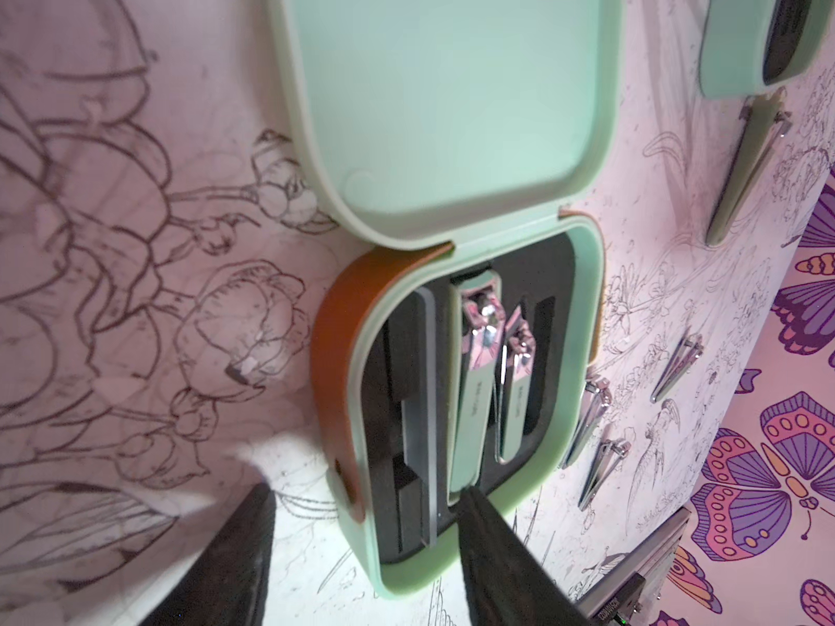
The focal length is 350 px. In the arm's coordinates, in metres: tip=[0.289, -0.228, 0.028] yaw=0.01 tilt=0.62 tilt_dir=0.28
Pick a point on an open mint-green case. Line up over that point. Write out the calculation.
Open mint-green case: pixel (449, 119)
Going straight down, the gripper lands at: (369, 505)
Error right in the picture ≈ 0.022 m
Error up in the picture ≈ 0.091 m
Picture right, in the arm's axes = (cos(yaw), sin(yaw)) = (cos(0.01), sin(0.01)) = (1.000, 0.010)
Picture up, in the arm's axes = (-sin(yaw), cos(yaw)) = (-0.010, 1.000)
Move = error right × picture right + error up × picture up = 0.022 × (1.000, 0.010) + 0.091 × (-0.010, 1.000) = (0.021, 0.091) m
Target = tip + move = (0.289, -0.228) + (0.021, 0.091) = (0.310, -0.137) m
Length of the move = √(0.021² + 0.091²) = 0.093 m
Lined up before moving (within 0.02 m)? 0.093 ≥ 0.02, so no
